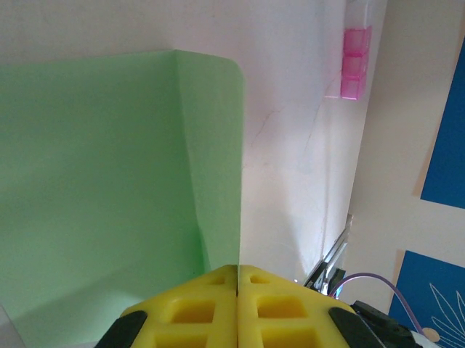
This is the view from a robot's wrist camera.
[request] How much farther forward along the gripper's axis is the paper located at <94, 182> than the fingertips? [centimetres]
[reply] 3.2 centimetres or so.
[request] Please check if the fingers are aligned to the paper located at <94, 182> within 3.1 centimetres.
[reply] No.
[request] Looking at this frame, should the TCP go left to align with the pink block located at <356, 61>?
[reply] No.
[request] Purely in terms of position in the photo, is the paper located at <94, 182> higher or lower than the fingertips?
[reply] In the photo, the paper located at <94, 182> appears higher than the fingertips.
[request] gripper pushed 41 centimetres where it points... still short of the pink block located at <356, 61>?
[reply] No.
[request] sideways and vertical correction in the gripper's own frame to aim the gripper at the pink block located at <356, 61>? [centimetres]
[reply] Move the gripper 15.1 centimetres right and 4.4 centimetres up.
